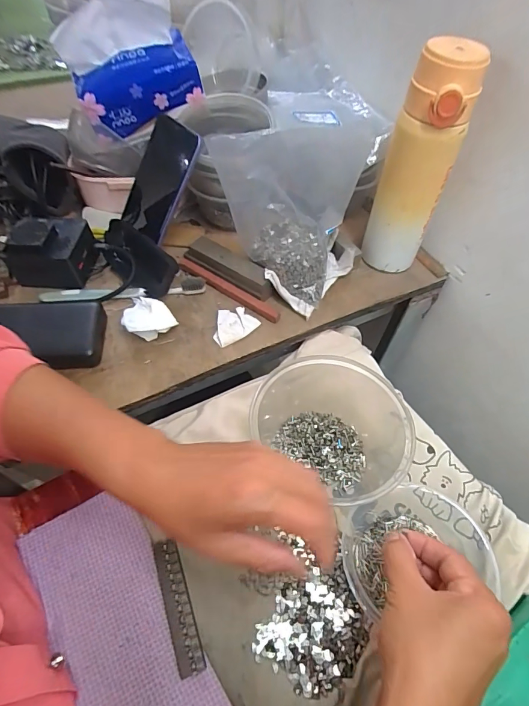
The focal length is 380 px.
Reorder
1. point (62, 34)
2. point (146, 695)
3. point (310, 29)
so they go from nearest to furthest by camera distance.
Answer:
point (146, 695)
point (62, 34)
point (310, 29)

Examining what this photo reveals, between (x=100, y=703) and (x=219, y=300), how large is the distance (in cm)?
38.1

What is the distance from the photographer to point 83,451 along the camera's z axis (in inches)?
9.19

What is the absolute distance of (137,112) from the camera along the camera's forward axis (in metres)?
0.497

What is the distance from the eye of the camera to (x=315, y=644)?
276 millimetres

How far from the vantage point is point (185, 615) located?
0.948 ft

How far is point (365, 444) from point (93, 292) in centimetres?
35.3

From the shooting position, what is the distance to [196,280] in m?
0.471

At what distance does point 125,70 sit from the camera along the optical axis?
1.578ft

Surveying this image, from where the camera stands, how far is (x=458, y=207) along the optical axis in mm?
473

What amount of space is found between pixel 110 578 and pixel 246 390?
0.209 meters

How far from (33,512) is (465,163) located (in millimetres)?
582

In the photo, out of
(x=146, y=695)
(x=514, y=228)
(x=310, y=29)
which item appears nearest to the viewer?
(x=146, y=695)

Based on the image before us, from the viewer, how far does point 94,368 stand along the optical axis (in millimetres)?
408

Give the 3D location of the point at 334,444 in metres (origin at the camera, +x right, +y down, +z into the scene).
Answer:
(0.074, 0.098, 0.389)

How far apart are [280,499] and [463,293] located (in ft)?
1.380

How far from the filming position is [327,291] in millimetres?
485

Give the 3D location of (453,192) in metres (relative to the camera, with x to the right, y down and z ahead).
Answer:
(0.232, -0.191, 0.474)

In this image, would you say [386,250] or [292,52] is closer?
[386,250]

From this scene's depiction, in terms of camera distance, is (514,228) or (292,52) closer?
(514,228)

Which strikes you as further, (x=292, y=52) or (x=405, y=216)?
(x=292, y=52)

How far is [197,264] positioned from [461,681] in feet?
1.478

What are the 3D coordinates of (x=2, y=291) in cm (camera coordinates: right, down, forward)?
(-30.0, -6.7, 46.4)
